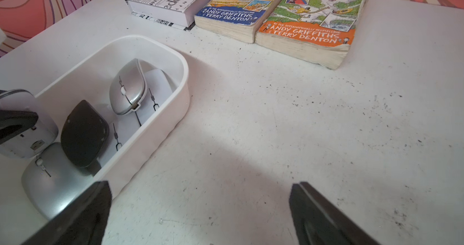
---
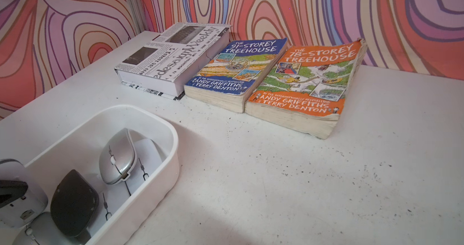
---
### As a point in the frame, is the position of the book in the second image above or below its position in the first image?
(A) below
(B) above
A

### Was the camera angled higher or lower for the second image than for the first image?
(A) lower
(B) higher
B

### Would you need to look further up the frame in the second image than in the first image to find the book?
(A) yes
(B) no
B

